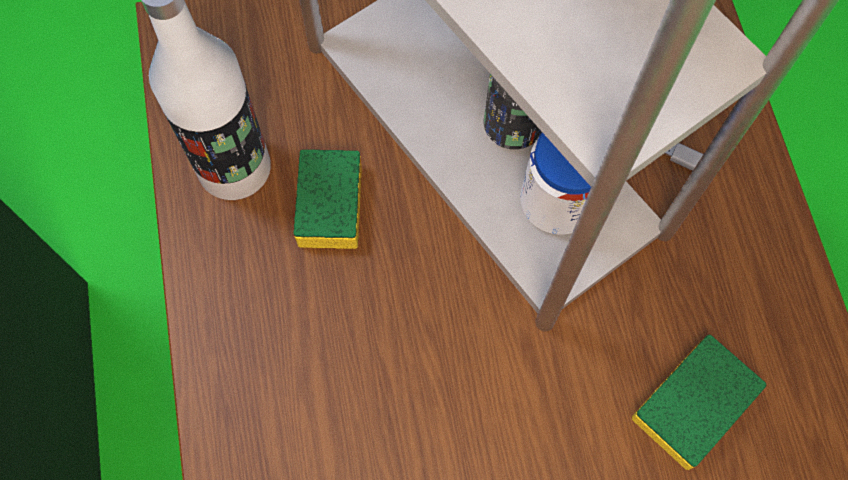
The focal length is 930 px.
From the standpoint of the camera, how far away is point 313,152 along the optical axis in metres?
0.935

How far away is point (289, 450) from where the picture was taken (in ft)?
2.837

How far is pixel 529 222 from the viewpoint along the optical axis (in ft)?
3.056

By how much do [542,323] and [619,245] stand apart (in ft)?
0.378

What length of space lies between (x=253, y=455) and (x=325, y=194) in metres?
0.257

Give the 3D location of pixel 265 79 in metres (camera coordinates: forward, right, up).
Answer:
(1.005, -0.170, 0.173)

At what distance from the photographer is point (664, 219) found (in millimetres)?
908

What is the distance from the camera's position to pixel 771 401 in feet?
2.900

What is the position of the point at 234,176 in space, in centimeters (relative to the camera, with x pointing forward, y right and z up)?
(90.7, -18.4, 6.2)

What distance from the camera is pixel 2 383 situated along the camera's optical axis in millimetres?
1306

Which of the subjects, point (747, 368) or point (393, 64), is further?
point (393, 64)

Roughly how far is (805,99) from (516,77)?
1.511 m

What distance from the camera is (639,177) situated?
96.7 centimetres

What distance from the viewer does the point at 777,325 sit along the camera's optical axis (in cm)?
91.1

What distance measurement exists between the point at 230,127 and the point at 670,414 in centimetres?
47.3

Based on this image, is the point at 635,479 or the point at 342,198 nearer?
the point at 635,479
